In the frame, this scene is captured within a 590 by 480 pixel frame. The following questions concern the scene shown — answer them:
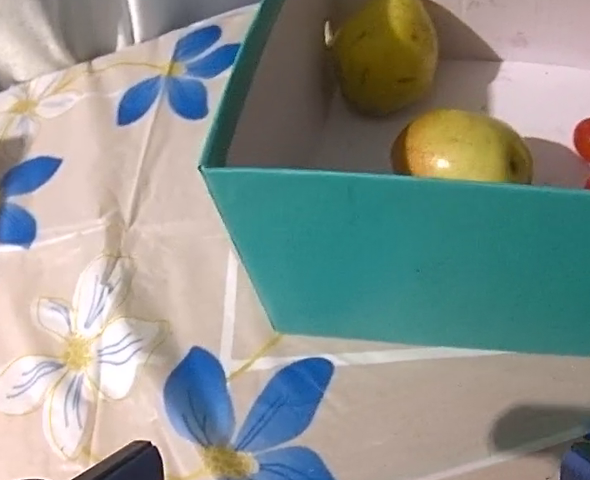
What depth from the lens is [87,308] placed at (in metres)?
0.32

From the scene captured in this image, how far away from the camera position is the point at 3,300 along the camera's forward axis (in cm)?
33.8

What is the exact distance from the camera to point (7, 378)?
304mm

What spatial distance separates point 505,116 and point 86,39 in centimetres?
32.1

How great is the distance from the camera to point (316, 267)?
229 millimetres

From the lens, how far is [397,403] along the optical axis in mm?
255

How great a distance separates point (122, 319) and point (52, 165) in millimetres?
154

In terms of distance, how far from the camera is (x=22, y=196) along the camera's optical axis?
1.272 feet

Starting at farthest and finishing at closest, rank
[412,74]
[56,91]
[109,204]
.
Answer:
[56,91] → [109,204] → [412,74]

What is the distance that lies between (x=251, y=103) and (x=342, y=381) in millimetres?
124

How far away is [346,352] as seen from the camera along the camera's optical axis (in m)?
0.27

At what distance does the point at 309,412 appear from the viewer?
261 millimetres

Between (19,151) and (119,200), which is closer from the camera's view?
(119,200)

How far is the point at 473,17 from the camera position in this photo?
0.35 m

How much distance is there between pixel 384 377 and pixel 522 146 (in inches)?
4.77

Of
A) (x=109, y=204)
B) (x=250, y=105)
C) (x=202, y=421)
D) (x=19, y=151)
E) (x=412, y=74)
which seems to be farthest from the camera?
(x=19, y=151)

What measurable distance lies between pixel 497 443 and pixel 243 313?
13.3 cm

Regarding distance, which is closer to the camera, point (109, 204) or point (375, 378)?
point (375, 378)

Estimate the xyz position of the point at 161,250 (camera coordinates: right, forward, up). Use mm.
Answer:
(-72, 332, -5)

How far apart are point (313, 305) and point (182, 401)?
0.08m

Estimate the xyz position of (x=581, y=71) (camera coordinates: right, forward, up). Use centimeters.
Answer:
(17.8, 35.6, 11.1)

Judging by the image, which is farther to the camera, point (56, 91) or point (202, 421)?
point (56, 91)

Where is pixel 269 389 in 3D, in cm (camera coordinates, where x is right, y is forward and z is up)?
(-1.2, 27.1, -6.6)
